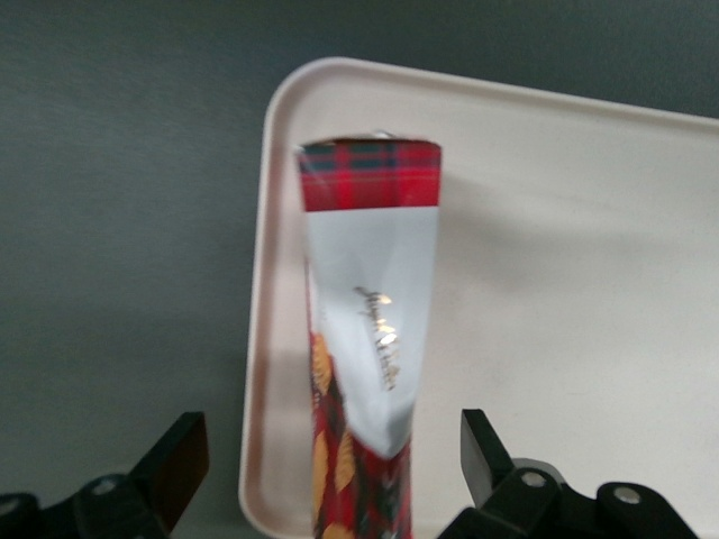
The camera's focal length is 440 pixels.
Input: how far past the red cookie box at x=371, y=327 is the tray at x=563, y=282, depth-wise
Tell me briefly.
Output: 11.1 cm more distance.
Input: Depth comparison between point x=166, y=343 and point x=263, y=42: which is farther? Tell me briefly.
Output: The more distant is point x=166, y=343.
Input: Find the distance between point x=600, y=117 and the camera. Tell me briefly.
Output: 22.2 cm, roughly.
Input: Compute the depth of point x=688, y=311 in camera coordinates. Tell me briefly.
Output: Point x=688, y=311 sits about 25.4 cm away.
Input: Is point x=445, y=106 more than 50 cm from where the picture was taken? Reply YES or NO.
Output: NO
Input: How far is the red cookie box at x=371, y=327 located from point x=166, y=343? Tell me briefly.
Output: That's roughly 14.8 cm.
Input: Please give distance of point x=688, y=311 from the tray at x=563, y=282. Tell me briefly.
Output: About 8.2 cm, straight-line.
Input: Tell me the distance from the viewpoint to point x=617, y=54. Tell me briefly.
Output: That's 21.5 cm.
